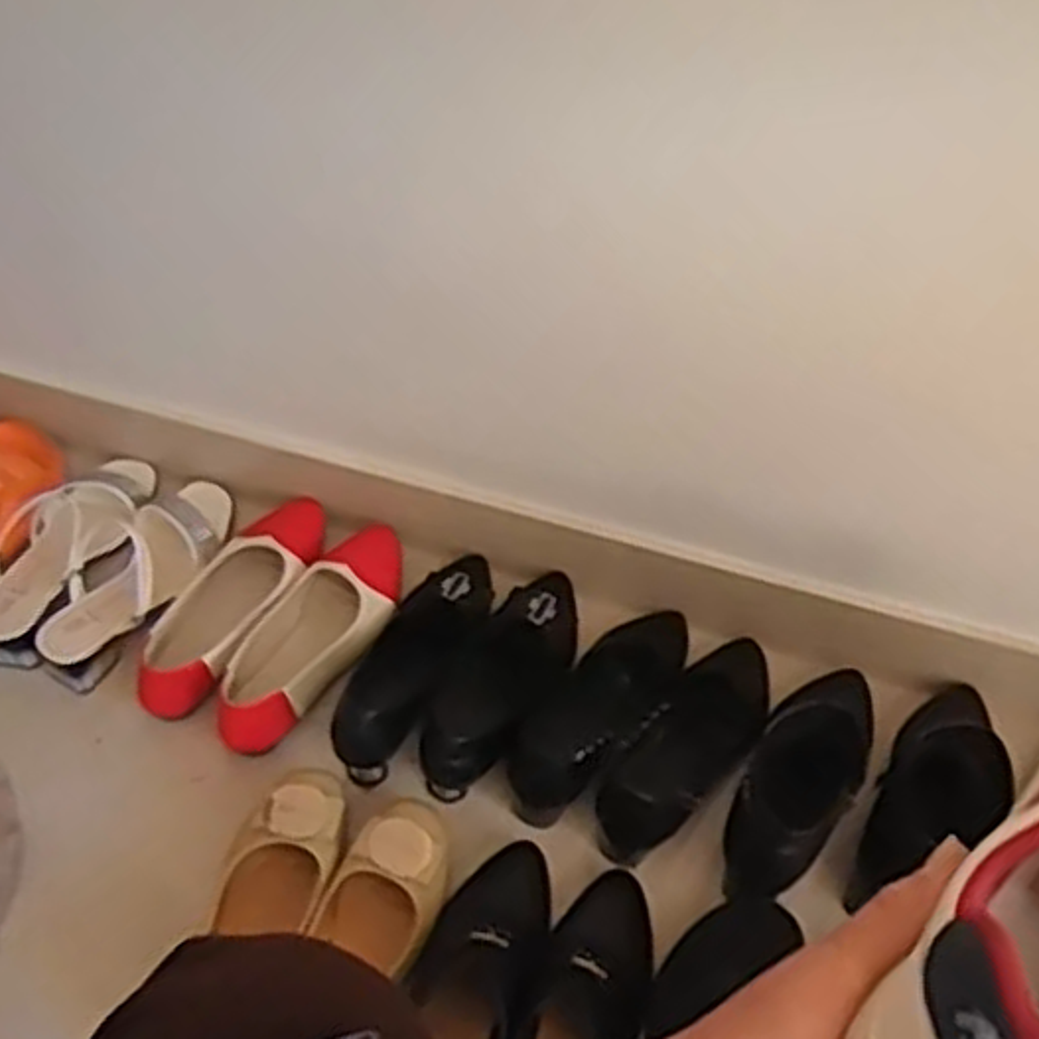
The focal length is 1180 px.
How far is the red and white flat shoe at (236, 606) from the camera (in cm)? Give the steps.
Opposite edges: (308, 497), (143, 708)
Real size across the line of sight ≈ 24.0 cm
Size in pixels = √((308 − 143)² + (708 − 497)²) = 268 px
Distance = focal length × real size ÷ size in pixels = 1180 × 24.0 ÷ 268 = 105.7 cm
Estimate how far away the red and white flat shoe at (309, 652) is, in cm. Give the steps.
Opposite edges: (398, 538), (219, 735)
Real size across the line of sight ≈ 23.6 cm
Size in pixels = √((398 − 219)² + (735 − 538)²) = 266 px
Distance = focal length × real size ÷ size in pixels = 1180 × 23.6 ÷ 266 = 104.7 cm
